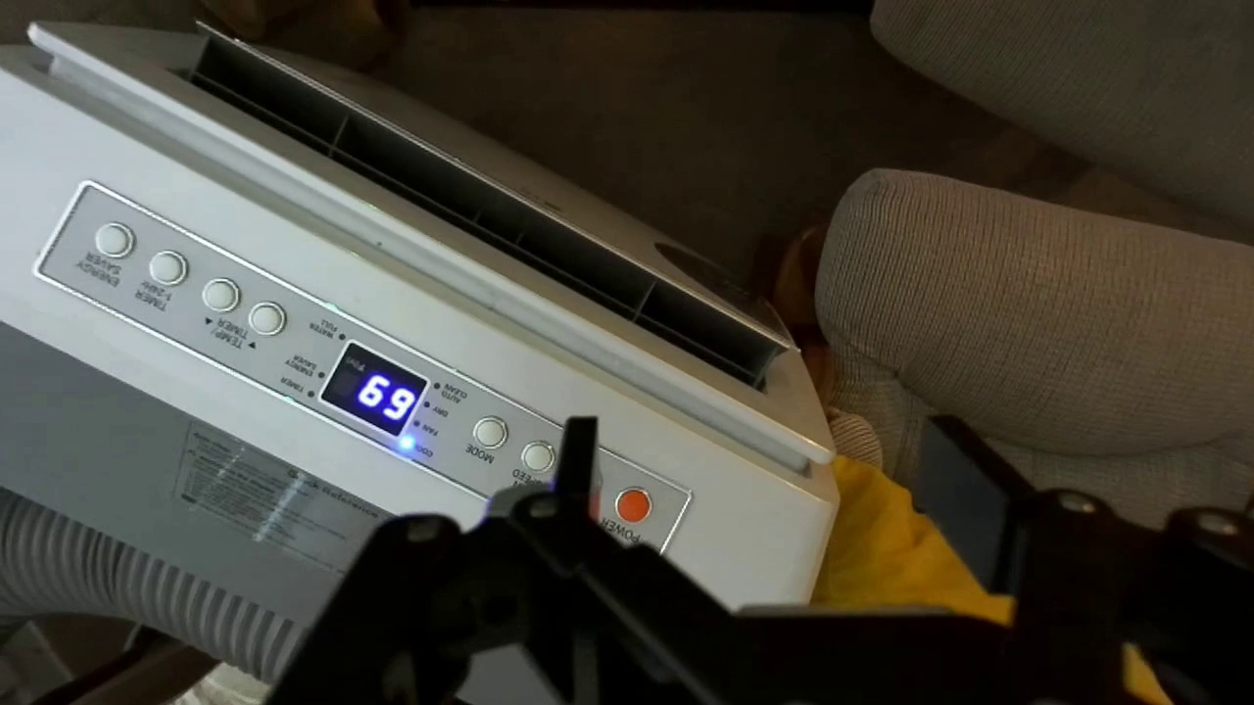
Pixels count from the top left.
**Let's figure out how wide the display at (372, 390) is. Round it. Spell it out.**
four centimetres

**Give an estimate of the distance between the orange-red power button at (633, 502) and the display at (372, 390). Round it. Spell it out.**
thirteen centimetres

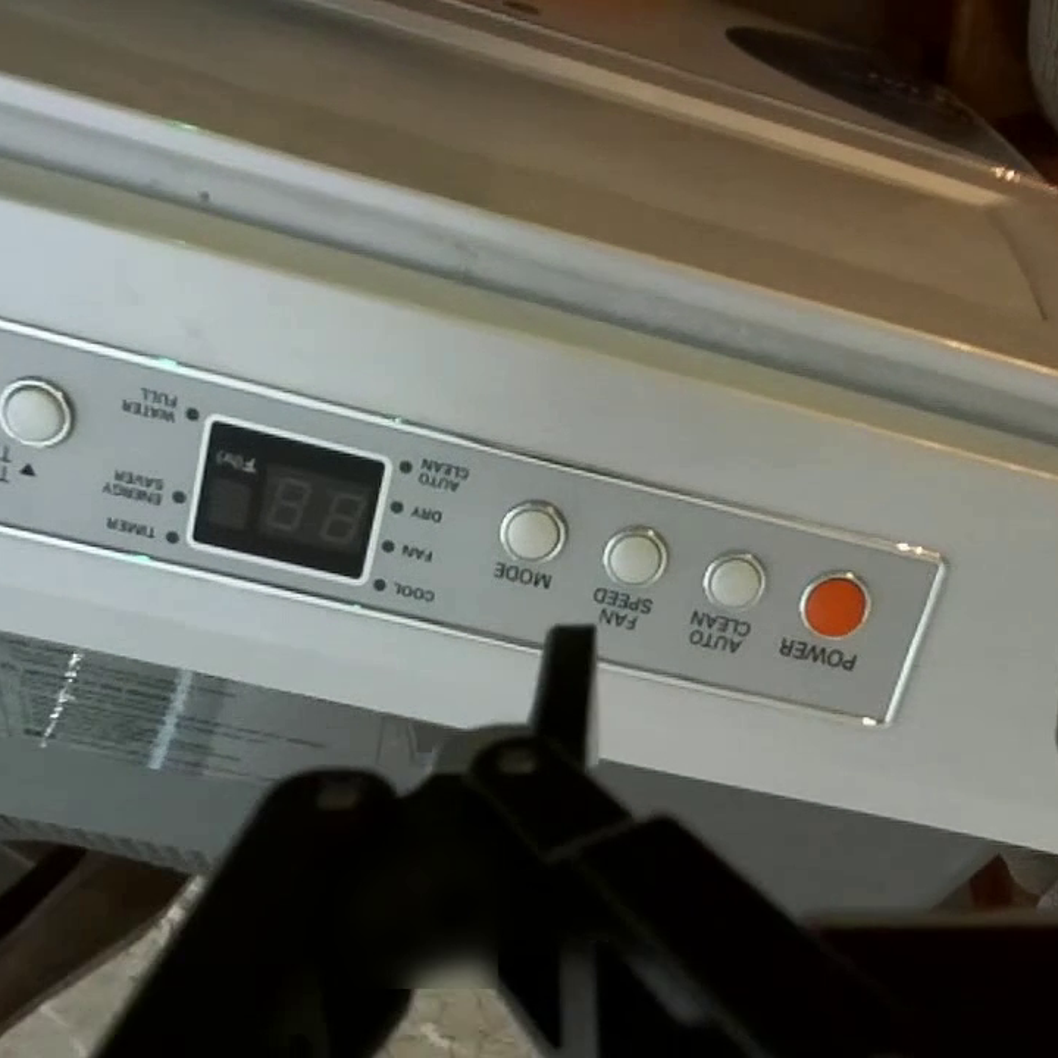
**Let's figure out how wide the small display at (288, 490) is. Round it. Spell it out.**
four centimetres

**Give an estimate of the distance between the orange-red power button at (838, 592) and the small display at (288, 490). Round it. Spell it out.**
thirteen centimetres

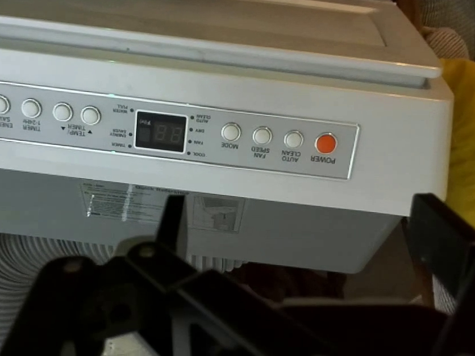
**Give an estimate of the distance between the small display at (160, 128) and the orange-red power button at (324, 141). Round it. Spell it out.**
thirteen centimetres

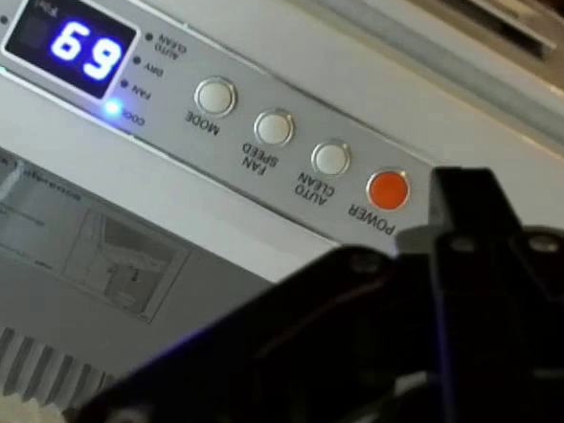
**Give an estimate of the distance between the orange power button at (389, 184) and the display at (70, 40). Round it. Spell it out.**
thirteen centimetres

